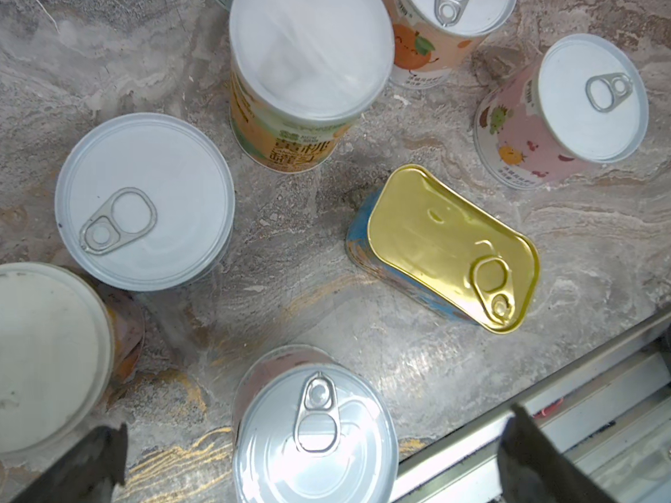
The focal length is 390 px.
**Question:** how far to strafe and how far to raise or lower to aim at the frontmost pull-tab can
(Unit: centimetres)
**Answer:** 0.5 cm right; 7.0 cm down.

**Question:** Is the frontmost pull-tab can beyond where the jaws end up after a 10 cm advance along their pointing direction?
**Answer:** No.

